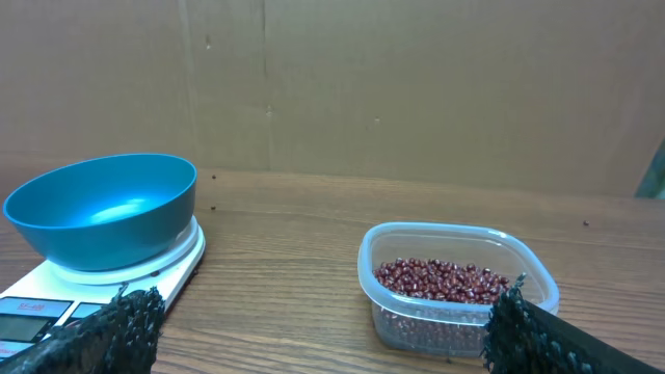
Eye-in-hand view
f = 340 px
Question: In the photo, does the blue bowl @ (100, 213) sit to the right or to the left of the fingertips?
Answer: Left

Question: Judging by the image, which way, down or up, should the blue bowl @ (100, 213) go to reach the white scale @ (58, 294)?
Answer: Down

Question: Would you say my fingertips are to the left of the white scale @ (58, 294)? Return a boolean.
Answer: False

